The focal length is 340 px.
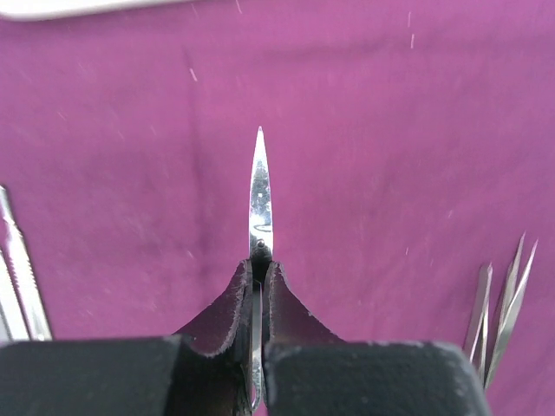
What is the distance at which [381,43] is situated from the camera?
7.88 inches

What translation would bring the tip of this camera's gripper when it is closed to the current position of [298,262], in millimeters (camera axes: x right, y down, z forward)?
(19, 10, 79)

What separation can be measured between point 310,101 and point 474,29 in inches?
4.38

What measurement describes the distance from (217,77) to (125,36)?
5.2 centimetres

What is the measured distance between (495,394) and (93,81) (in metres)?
0.375

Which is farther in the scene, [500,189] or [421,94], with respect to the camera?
[500,189]

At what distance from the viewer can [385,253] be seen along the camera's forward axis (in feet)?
0.771

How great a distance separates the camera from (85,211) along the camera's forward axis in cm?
20.1

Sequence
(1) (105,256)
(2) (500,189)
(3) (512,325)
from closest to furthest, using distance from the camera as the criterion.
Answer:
(1) (105,256)
(2) (500,189)
(3) (512,325)

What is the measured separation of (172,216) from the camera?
0.208 metres

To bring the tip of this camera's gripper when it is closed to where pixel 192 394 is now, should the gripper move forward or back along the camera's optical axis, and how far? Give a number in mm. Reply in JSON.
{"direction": "back", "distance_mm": 109}

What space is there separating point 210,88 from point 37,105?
0.095 meters

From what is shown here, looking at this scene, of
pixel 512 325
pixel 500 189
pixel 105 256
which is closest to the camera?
pixel 105 256

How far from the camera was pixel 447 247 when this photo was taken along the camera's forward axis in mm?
241

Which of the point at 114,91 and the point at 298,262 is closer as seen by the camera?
the point at 114,91

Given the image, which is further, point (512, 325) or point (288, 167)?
point (512, 325)

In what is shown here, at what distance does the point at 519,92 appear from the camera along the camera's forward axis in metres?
0.220

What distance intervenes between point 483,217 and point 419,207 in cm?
5.1

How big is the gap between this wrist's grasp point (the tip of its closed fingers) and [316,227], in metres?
0.082

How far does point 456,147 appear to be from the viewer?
22.3cm

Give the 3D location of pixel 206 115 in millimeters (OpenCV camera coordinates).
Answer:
(-44, -55, 196)

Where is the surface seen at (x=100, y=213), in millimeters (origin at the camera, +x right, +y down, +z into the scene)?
(-110, 2, 202)

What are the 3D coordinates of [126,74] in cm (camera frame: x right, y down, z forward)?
(-8.7, -7.5, 18.5)

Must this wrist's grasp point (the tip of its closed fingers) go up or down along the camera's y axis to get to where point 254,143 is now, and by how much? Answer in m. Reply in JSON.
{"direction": "up", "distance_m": 0.065}

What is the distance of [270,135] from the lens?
20.4 cm

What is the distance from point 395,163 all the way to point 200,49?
136mm

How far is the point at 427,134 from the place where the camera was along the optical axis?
0.218 meters
